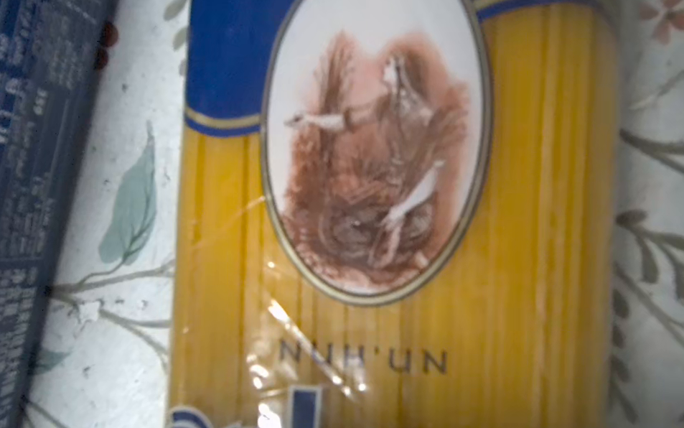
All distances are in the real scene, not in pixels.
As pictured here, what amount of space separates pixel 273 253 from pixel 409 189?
0.025 meters

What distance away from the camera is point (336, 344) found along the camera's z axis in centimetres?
8.0

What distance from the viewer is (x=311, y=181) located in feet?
0.273

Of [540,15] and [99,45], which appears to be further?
[99,45]

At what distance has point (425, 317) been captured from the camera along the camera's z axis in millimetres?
77

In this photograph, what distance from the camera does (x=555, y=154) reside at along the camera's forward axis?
0.075m

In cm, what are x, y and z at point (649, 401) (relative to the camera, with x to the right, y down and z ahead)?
(6.1, 3.5, 8.9)

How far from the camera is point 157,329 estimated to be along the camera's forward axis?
113 mm

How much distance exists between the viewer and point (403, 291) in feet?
0.256

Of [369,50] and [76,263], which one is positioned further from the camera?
[76,263]

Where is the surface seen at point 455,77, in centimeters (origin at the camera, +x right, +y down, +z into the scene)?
(1.9, -2.1, 7.8)

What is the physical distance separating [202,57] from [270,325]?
46 millimetres

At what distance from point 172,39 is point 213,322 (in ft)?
0.219

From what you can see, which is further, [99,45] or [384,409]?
[99,45]

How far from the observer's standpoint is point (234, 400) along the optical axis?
84 millimetres

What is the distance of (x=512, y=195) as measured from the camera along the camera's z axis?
7.6cm

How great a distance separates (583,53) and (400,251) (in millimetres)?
43

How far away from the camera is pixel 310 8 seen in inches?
3.34

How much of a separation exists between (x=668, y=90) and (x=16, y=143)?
130mm

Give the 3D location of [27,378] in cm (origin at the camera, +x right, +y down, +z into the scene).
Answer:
(-7.3, 3.7, 12.0)
